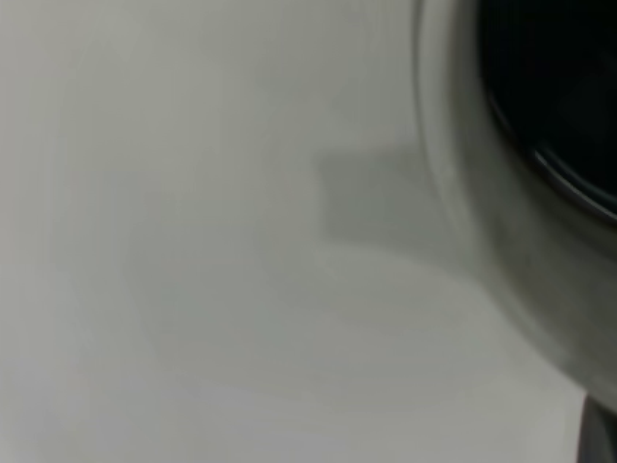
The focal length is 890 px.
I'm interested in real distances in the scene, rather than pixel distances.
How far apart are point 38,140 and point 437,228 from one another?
9.6 centimetres

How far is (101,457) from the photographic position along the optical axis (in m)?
0.264

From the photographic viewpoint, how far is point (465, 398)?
0.221 meters

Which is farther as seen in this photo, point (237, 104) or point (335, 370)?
point (335, 370)

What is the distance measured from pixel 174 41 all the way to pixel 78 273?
0.071 meters

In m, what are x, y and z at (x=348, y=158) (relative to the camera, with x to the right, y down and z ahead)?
(0.009, -0.016, 0.197)

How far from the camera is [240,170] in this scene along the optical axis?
0.676 ft

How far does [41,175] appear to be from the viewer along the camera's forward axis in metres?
0.221

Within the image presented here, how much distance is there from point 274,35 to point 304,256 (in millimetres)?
53

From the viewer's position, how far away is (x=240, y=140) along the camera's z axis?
20.2 centimetres

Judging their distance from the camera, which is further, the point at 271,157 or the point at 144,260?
the point at 144,260

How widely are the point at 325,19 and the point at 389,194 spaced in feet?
0.133

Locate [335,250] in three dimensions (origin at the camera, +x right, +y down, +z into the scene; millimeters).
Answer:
(6, 4, 210)

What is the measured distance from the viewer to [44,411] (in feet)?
0.855

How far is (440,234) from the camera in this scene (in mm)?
199

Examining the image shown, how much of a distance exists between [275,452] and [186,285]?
5.6 cm

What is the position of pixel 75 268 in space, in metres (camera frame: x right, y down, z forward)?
(-0.059, 0.009, 0.232)

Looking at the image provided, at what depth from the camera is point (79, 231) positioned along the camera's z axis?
227 mm

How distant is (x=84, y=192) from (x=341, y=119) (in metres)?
0.068

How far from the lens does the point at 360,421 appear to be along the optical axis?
0.766ft
